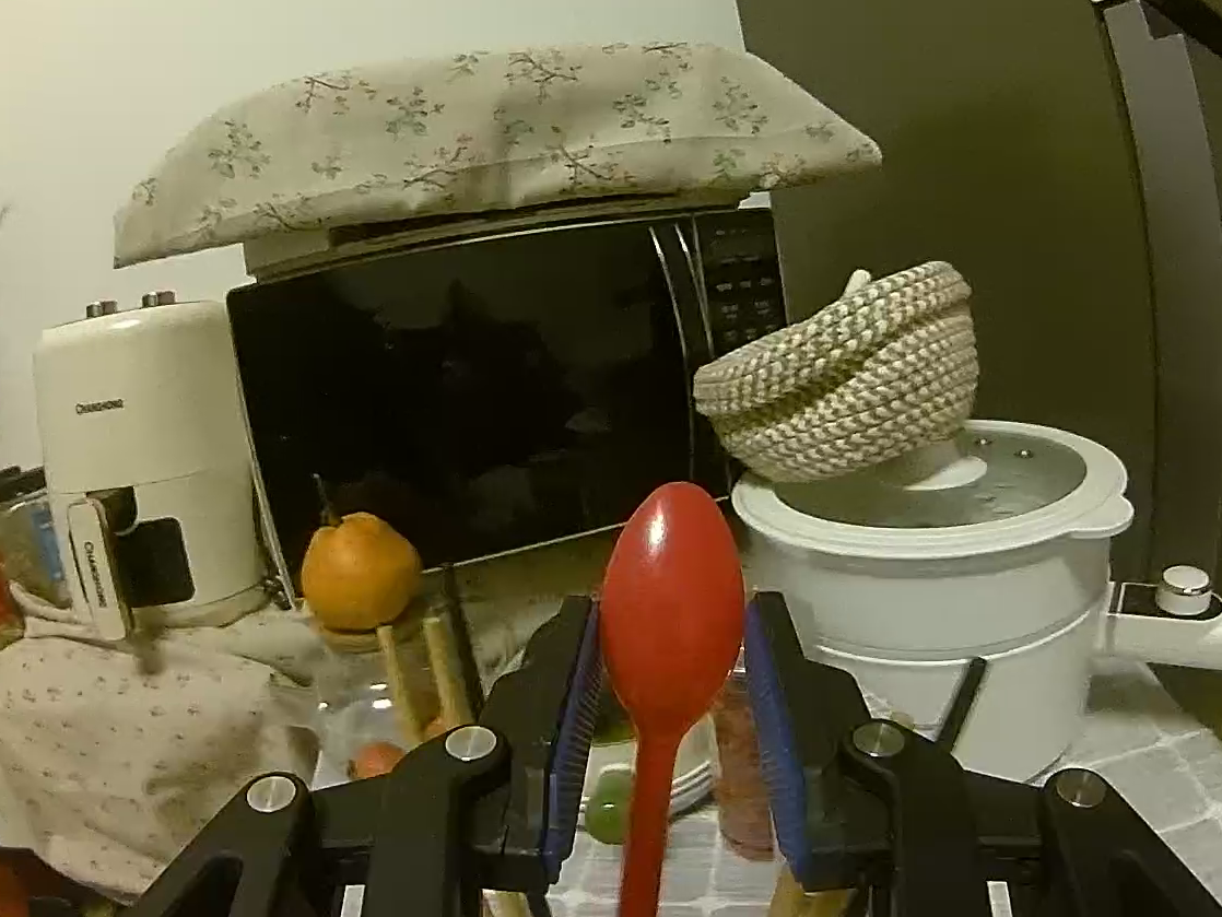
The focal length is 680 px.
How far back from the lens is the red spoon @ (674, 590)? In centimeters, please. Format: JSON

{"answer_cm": 11.9}

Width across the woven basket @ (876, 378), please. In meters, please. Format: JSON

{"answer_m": 0.081}

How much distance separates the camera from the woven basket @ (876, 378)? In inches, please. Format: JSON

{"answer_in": 12.4}

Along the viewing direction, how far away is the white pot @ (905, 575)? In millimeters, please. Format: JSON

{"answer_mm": 283}

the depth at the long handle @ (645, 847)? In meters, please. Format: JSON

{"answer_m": 0.105}

